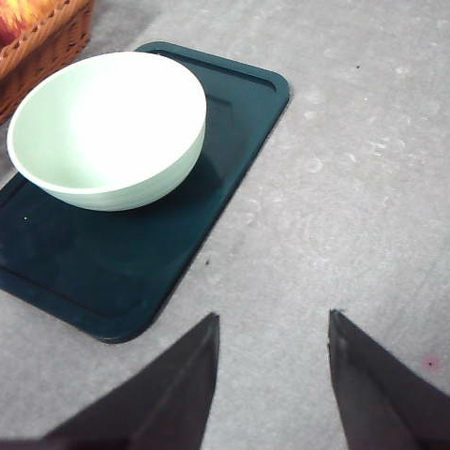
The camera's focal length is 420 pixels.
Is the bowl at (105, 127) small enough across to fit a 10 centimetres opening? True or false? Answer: false
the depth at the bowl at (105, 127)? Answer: 33.9 centimetres
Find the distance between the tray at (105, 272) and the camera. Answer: 29.2 centimetres
